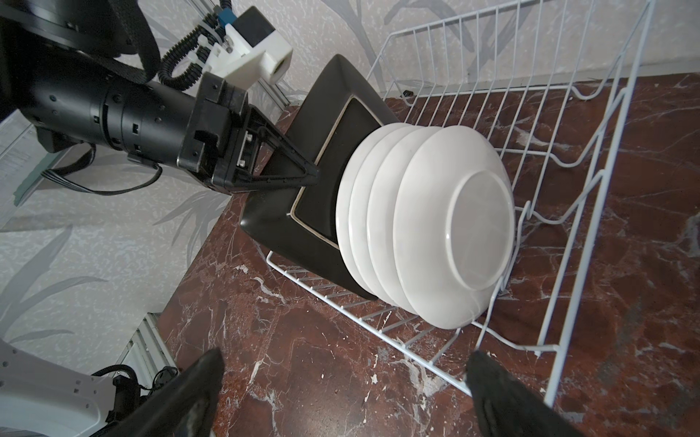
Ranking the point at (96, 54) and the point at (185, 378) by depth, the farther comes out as the point at (96, 54).
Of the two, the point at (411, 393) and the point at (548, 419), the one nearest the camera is the point at (548, 419).
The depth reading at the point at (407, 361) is 32 centimeters.
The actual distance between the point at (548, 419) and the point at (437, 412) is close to 28 centimeters.
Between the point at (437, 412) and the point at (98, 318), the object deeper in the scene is the point at (98, 318).
